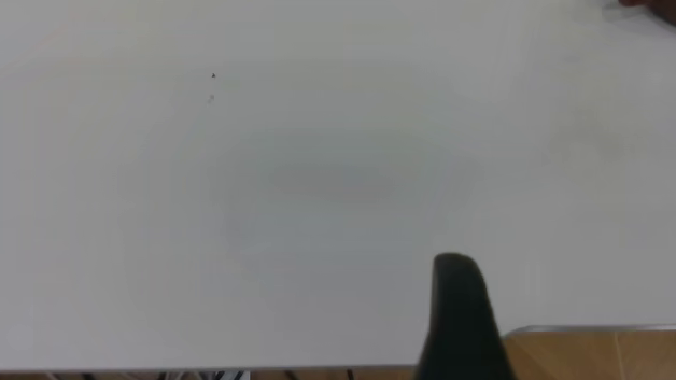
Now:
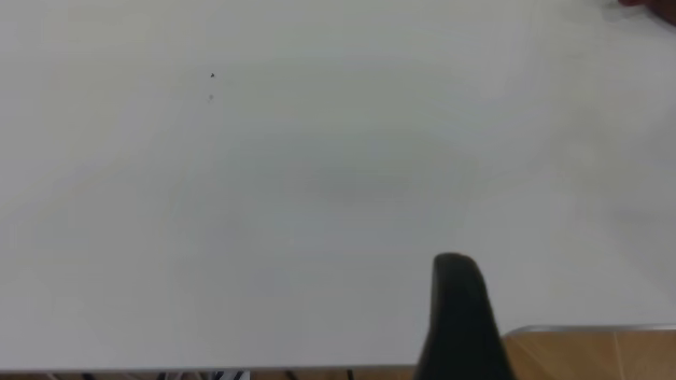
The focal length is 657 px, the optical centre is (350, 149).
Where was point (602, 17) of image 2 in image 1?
[602, 18]
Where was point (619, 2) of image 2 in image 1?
[619, 3]
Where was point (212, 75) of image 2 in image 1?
[212, 75]
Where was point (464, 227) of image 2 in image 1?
[464, 228]
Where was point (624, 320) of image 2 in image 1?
[624, 320]
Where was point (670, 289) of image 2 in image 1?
[670, 289]
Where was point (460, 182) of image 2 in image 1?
[459, 182]
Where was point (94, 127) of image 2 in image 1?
[93, 127]
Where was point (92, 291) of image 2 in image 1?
[91, 291]
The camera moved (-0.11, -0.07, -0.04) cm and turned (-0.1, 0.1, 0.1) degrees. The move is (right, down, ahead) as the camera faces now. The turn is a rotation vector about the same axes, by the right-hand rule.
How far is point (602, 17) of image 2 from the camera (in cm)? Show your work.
Match in image 1: (602, 18)
Lens distortion: small
Without the rotation = (602, 18) rotated by (0.1, -0.1, -0.1) degrees = (601, 16)
Shift in x = 601 - 602 = -1 px, too small to triangulate
Estimated depth: about 57.2 cm
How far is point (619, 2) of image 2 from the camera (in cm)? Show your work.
Match in image 1: (619, 3)
Lens distortion: small
Without the rotation = (619, 3) rotated by (0.1, -0.1, -0.1) degrees = (618, 1)
Shift in x = 618 - 619 = -1 px, too small to triangulate
Estimated depth: about 56.8 cm
